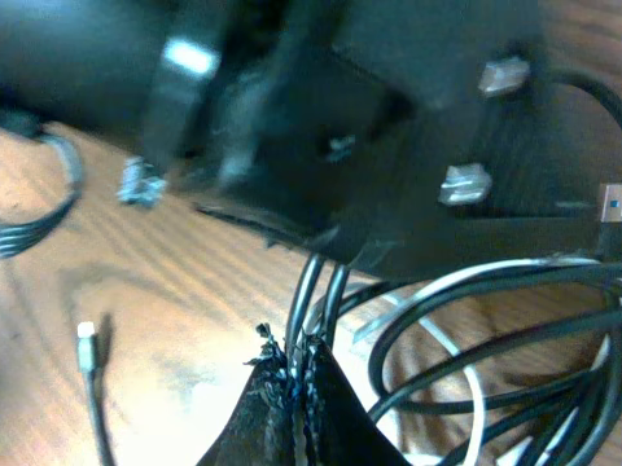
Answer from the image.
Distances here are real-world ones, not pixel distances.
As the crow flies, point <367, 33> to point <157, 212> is 222 mm.
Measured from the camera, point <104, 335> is 247 mm away.
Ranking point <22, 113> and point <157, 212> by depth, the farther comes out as point <157, 212>.
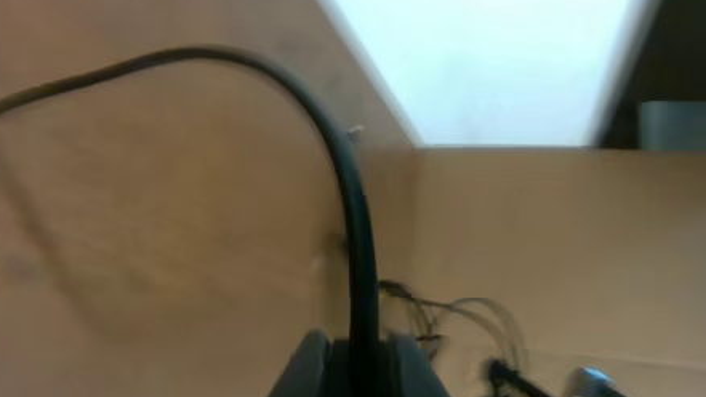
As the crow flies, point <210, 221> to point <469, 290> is 780 mm.
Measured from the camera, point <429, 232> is 1139 mm away.
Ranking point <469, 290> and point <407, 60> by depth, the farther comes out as point <469, 290>.
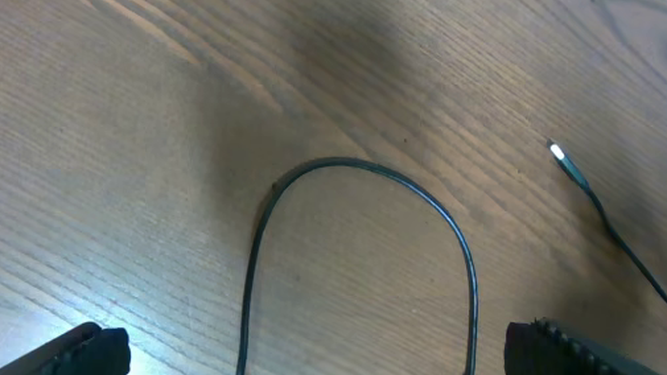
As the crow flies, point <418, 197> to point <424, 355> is 115 mm.
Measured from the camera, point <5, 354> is 232 mm away.
